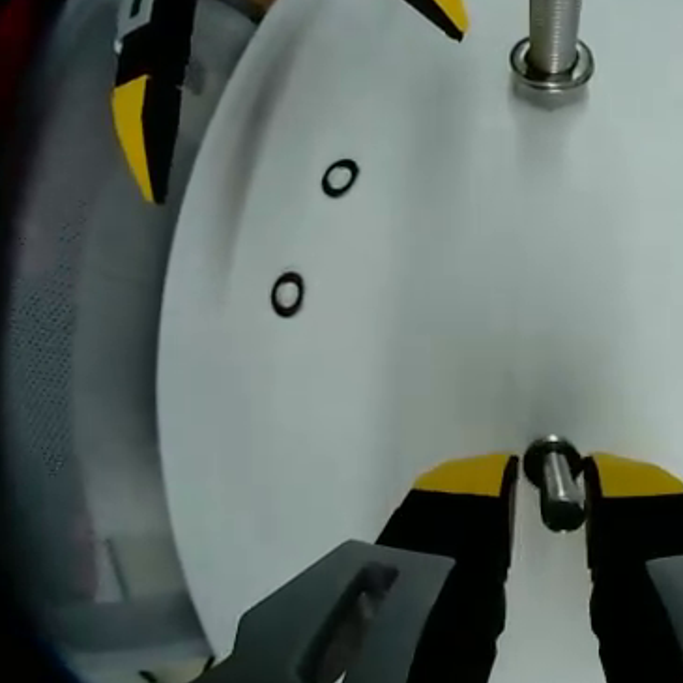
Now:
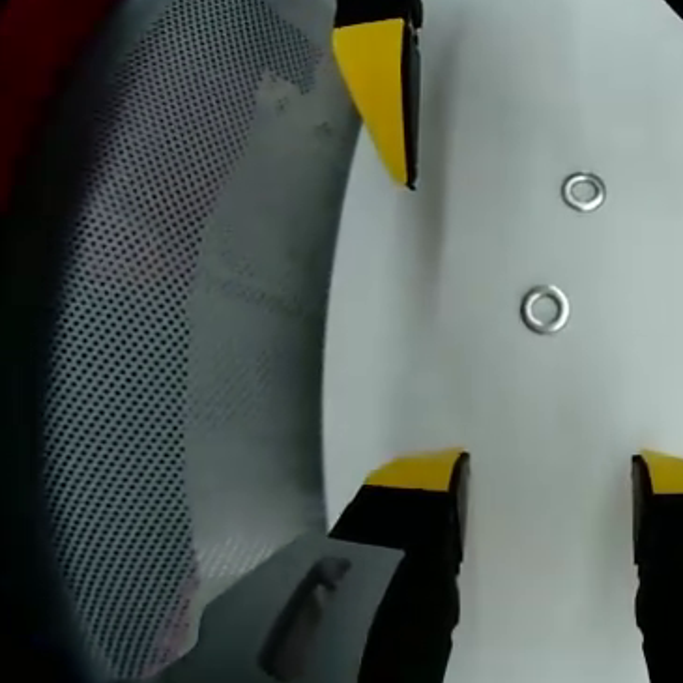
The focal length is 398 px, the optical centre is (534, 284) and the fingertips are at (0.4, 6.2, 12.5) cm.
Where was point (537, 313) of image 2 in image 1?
[283, 298]
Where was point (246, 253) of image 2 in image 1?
[119, 245]
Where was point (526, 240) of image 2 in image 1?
[292, 229]
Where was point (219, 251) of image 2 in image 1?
[97, 246]
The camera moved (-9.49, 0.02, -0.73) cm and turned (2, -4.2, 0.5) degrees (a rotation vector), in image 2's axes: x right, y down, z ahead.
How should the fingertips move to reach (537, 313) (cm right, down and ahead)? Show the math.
In image 1: (283, 298)
Lens distortion: too large to triangulate
Depth ≈ 15.8 cm
Right of the camera = (x − centre x) × depth / focal length = (537 − 534) × 15.8 / 398 = 0.1 cm
Down from the camera = (y − centre y) × depth / focal length = (313 − 284) × 15.8 / 398 = 1.2 cm
From the fingertips = (right, down, depth) − fingertips = (0.1, 1.2, 15.8) − (0.4, 6.2, 12.5) = (-0.3, -5.0, 3.3) cm
Between the fingers? no
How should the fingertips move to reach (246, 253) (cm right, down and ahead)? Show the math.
In image 1: (119, 245)
Lens distortion: too large to triangulate
Depth ≈ 16.7 cm
Right of the camera ≈ -15.1 cm
Down from the camera ≈ -1.6 cm
From the fingertips = (right, down, depth) − fingertips = (-15.1, -1.6, 16.7) − (0.4, 6.2, 12.5) = (-15.5, -7.8, 4.2) cm
Between the fingers? no
